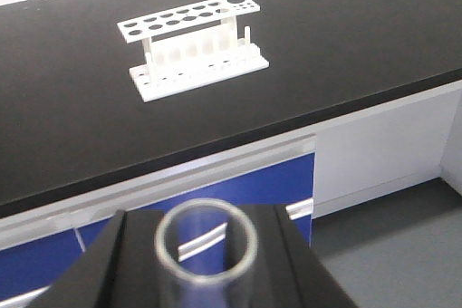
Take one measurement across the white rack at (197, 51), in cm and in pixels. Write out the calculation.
Physical size ≈ 13.2 cm
Edges: (185, 5), (206, 84)
Size in pixels = √((206 - 185)² + (84 - 5)²) = 82 px
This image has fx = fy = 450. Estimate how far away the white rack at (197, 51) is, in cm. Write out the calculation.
Distance from the camera = focal length × physical size / size in pixels = 450 × 13.2 / 82 = 72.4 cm
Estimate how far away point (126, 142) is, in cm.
61.7
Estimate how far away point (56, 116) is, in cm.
68.5
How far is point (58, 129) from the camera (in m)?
0.66
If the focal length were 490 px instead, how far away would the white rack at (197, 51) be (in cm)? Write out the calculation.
Distance from the camera = focal length × physical size / size in pixels = 490 × 13.2 / 82 = 78.9 cm
